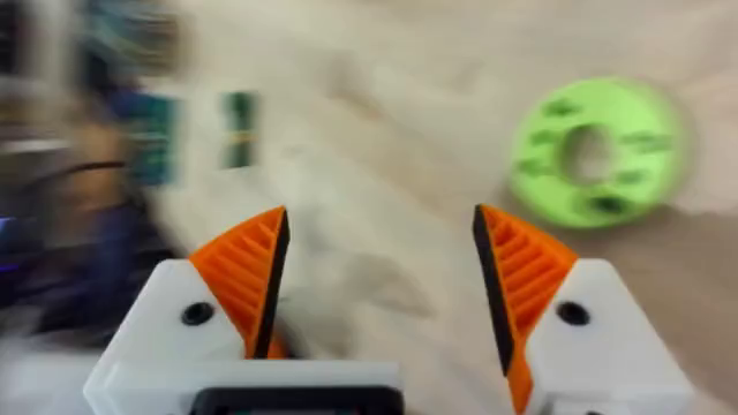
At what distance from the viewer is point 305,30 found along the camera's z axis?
46.5 cm

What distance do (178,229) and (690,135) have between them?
2.461 ft

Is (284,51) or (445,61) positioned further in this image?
(284,51)

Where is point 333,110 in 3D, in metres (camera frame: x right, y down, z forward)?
(-0.042, -0.095, 0.438)

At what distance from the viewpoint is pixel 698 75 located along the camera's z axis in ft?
0.743

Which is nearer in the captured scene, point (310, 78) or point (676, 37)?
point (676, 37)

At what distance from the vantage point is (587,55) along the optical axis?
264 mm

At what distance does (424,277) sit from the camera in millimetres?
369

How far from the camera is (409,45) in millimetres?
362

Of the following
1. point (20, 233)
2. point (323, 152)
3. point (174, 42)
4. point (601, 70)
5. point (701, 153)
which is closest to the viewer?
point (701, 153)

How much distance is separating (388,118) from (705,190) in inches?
9.46

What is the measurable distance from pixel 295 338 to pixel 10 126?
9.260 ft

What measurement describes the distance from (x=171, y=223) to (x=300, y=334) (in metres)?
0.415

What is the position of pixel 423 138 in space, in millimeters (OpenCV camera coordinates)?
(43, -53, 359)

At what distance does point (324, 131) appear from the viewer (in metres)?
0.451

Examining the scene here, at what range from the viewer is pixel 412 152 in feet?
1.212

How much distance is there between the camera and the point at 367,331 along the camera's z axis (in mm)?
424
